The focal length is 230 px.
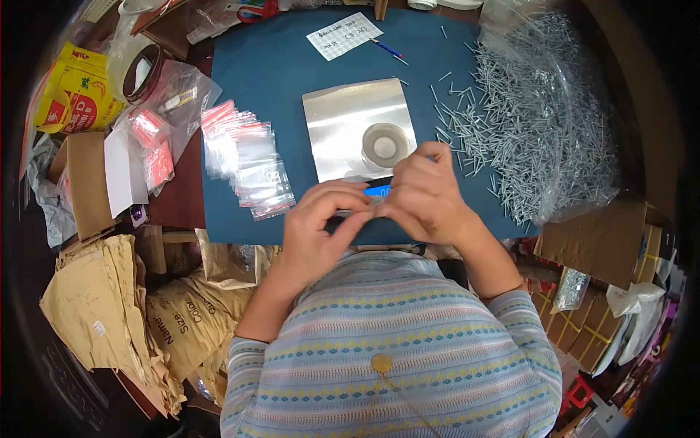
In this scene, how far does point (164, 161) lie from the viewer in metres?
0.335

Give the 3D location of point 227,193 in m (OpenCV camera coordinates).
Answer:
(-0.226, -0.045, 0.366)

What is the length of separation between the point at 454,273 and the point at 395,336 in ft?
0.914

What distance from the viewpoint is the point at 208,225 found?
14.78 inches

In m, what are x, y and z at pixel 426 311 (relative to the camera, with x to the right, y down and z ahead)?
(0.075, 0.092, 0.199)

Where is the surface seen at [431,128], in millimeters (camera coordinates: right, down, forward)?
(141, -155, 352)

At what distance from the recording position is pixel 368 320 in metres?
0.201

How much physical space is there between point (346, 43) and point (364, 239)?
370 millimetres

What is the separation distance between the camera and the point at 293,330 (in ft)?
0.677

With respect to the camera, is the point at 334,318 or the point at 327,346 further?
the point at 334,318

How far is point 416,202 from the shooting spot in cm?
17.8

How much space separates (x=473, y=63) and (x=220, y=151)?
523 millimetres

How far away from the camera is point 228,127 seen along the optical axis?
33.5cm

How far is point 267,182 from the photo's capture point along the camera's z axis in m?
0.360

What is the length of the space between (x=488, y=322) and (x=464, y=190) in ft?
0.840

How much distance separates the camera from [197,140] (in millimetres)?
350

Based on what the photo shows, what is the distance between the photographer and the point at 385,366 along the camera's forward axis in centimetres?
16.7

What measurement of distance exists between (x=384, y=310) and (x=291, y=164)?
26.1cm

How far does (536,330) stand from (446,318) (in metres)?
0.144
